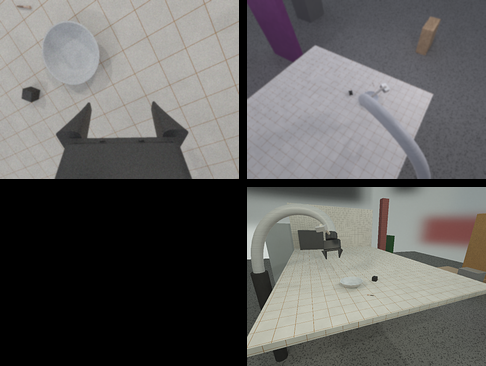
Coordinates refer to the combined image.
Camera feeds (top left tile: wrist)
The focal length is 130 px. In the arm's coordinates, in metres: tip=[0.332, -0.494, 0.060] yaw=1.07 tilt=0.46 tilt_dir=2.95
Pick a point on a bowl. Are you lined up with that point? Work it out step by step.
Bowl: pixel (70, 52)
Where the gripper would land: (130, 83)
Offset right in the picture ≈ -0.131 m
Offset up in the picture ≈ 0.070 m
Picture right, in the arm's axes = (cos(yaw), sin(yaw)) = (cos(1.07), sin(1.07)) = (0.480, 0.877)
Picture up, in the arm's axes = (-sin(yaw), cos(yaw)) = (-0.877, 0.480)
Move = offset right · picture right + offset up · picture up = -0.131 · (0.480, 0.877) + 0.070 · (-0.877, 0.480) = (-0.124, -0.081) m
Goal = tip + move = (0.332, -0.494) + (-0.124, -0.081) = (0.208, -0.575) m
Length of the move = √((-0.124)² + (-0.081)²) = 0.148 m
Lined up (within 0.02 m)? 0.148 ≥ 0.02, so no
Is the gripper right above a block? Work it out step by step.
Block: pixel (30, 94)
Where the gripper would land: (130, 83)
Offset right in the picture ≈ -0.231 m
Offset up in the picture ≈ -0.023 m
Picture right, in the arm's axes = (cos(yaw), sin(yaw)) = (cos(1.07), sin(1.07)) = (0.480, 0.877)
Picture up, in the arm's axes = (-sin(yaw), cos(yaw)) = (-0.877, 0.480)
Move = offset right · picture right + offset up · picture up = -0.231 · (0.480, 0.877) + (-0.023) · (-0.877, 0.480) = (-0.091, -0.214) m
Goal = tip + move = (0.332, -0.494) + (-0.091, -0.214) = (0.241, -0.708) m
Length of the move = √((-0.091)² + (-0.214)²) = 0.233 m
Lined up (within 0.02 m)? 0.233 ≥ 0.02, so no
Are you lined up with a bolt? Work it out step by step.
Bolt: pixel (23, 6)
Where the gripper would land: (130, 83)
Offset right in the picture ≈ -0.227 m
Offset up in the picture ≈ 0.167 m
Picture right, in the arm's axes = (cos(yaw), sin(yaw)) = (cos(1.07), sin(1.07)) = (0.480, 0.877)
Picture up, in the arm's axes = (-sin(yaw), cos(yaw)) = (-0.877, 0.480)
Move = offset right · picture right + offset up · picture up = -0.227 · (0.480, 0.877) + 0.167 · (-0.877, 0.480) = (-0.255, -0.119) m
Goal = tip + move = (0.332, -0.494) + (-0.255, -0.119) = (0.077, -0.613) m
Length of the move = √((-0.255)² + (-0.119)²) = 0.281 m
Lined up (within 0.02 m)? 0.281 ≥ 0.02, so no
